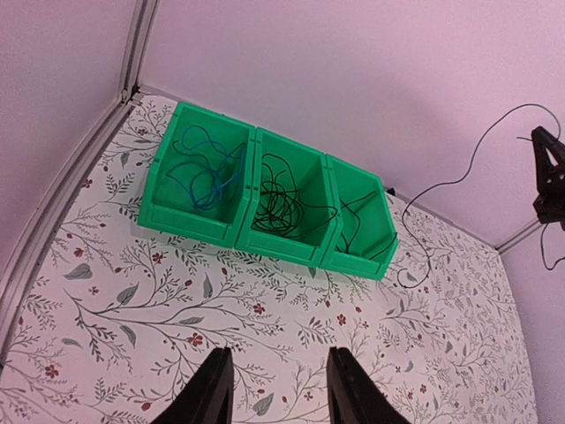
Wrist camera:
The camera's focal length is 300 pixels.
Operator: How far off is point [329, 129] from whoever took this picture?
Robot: About 58.9cm.
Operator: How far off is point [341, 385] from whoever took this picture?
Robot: About 7.3cm.
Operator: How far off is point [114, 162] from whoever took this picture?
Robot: About 37.9cm.
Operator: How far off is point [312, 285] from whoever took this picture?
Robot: About 41.8cm.
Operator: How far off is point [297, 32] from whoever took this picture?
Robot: About 44.0cm.
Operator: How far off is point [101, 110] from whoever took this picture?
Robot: About 45.7cm.
